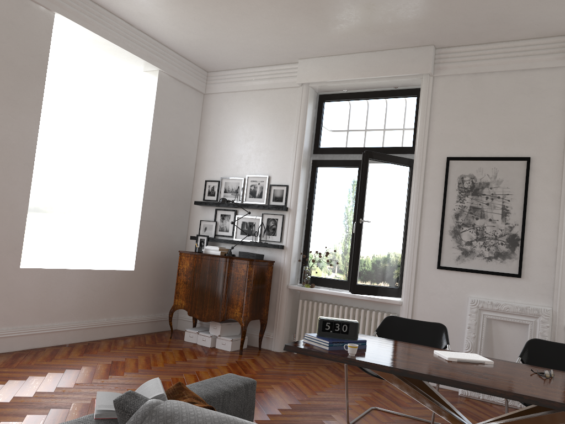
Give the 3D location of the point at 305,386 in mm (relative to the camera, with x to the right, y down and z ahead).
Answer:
(240, 1675, 4998)

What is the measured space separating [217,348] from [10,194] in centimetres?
305

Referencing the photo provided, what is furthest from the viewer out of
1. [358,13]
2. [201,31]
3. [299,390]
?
[201,31]

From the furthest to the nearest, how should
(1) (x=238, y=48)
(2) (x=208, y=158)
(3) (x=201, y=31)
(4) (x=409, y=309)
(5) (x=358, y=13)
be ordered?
1. (2) (x=208, y=158)
2. (1) (x=238, y=48)
3. (3) (x=201, y=31)
4. (4) (x=409, y=309)
5. (5) (x=358, y=13)

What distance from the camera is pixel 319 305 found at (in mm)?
6492

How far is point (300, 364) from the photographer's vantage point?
5.96 metres

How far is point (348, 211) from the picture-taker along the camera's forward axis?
661 cm

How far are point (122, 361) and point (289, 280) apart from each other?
2.40 meters

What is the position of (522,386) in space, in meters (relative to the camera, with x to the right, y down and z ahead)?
(1.32, 0.90, 2.69)

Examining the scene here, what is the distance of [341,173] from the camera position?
6714mm

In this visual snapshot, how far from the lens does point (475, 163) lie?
5.63m

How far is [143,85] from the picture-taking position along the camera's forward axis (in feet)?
22.5

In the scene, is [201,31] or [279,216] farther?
[279,216]

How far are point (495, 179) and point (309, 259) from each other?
2.61m

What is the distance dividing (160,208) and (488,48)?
15.4ft

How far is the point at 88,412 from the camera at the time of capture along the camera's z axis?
366cm

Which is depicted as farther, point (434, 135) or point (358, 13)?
point (434, 135)

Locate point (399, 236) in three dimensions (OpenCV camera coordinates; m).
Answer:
(1.47, 0.17, 6.13)

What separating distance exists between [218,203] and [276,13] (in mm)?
2750

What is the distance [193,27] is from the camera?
609 centimetres

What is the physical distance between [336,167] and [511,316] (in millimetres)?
2882

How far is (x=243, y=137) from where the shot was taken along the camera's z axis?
7212mm
